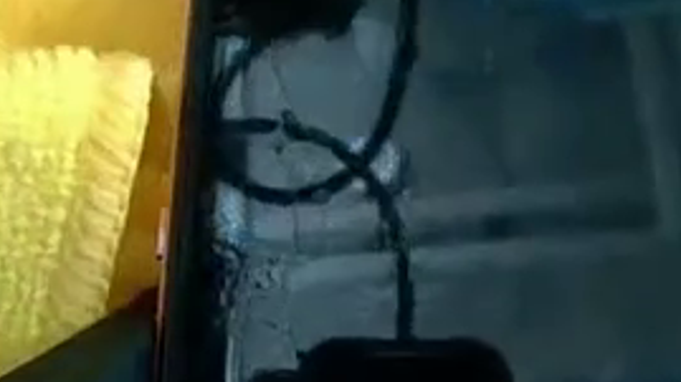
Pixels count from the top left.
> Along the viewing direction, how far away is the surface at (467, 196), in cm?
9.3 centimetres.
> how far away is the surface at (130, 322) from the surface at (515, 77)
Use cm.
5.3 centimetres.
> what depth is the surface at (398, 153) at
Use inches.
3.7 inches.
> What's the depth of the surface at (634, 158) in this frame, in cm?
9.2 centimetres.
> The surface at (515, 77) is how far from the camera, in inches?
3.8 inches.
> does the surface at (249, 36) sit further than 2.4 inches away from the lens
Yes.
